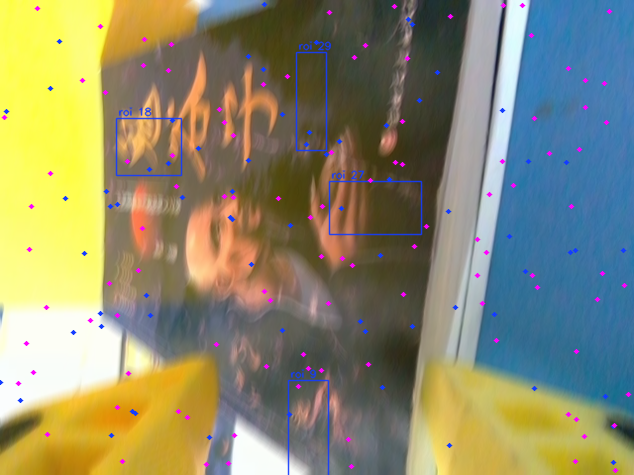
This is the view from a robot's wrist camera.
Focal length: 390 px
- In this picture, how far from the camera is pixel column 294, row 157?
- 11.4cm.
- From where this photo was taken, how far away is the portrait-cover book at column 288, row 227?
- 11.6cm.
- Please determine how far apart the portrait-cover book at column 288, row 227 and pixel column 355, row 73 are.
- 4.6cm.
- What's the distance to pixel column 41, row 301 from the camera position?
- 21.4cm.
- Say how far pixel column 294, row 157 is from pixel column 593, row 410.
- 8.9cm.
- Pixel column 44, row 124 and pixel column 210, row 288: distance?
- 14.7cm.
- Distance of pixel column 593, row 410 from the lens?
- 6.6cm.
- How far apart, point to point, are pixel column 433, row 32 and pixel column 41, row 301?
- 23.4cm.
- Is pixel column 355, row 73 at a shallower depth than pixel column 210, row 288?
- Yes.
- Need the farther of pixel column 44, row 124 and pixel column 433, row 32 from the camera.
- Pixel column 44, row 124.
